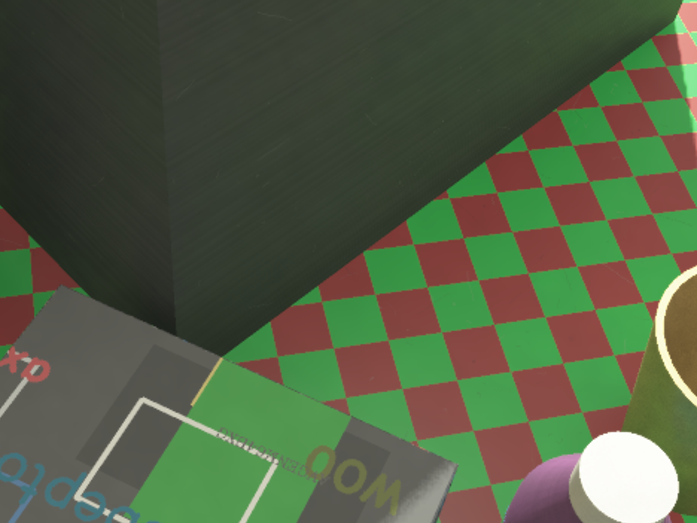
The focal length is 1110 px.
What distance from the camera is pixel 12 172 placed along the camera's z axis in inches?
19.28

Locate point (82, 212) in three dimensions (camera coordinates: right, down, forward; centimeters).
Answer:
(-10.8, -2.0, 45.0)

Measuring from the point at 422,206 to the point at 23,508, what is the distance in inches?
9.97

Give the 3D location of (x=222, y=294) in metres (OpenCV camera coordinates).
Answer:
(-0.051, 0.013, 0.454)

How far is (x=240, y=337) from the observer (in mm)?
495

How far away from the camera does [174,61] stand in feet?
1.088

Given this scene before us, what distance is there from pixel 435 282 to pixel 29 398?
204mm

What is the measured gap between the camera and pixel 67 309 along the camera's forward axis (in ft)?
1.403

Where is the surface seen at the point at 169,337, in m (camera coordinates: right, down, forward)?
(-0.068, 0.029, 0.424)

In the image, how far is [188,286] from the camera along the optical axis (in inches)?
16.89

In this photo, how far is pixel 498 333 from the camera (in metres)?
0.515

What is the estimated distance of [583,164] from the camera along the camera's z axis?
0.583 m

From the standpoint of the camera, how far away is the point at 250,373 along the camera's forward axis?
16.47 inches

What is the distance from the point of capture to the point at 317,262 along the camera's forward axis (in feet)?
1.654
